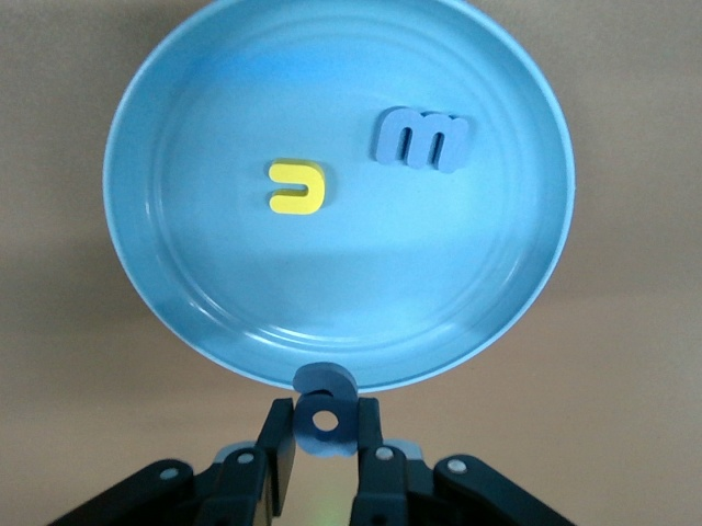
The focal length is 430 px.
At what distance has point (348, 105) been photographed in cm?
17.1

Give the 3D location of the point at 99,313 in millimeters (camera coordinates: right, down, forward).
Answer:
(-144, 28, 238)

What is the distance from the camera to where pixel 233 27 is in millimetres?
148

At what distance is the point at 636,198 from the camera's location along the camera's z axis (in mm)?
203

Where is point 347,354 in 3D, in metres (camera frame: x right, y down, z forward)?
(-0.004, 0.051, 0.243)

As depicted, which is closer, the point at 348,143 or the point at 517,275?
the point at 348,143

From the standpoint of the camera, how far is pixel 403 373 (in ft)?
0.782

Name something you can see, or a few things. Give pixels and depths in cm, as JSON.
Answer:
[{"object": "blue round rimmed plate", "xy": [338, 192], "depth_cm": 19.3}]

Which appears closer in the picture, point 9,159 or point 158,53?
point 158,53

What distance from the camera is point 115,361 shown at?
25.9cm

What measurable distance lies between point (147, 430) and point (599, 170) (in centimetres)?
32.2

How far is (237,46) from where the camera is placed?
155mm

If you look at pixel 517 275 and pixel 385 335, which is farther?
pixel 385 335

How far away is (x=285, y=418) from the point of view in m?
0.143

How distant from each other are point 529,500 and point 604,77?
0.538 feet

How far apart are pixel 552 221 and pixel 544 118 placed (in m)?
0.047

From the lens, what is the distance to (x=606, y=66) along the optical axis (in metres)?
0.170

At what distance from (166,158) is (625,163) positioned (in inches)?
8.02
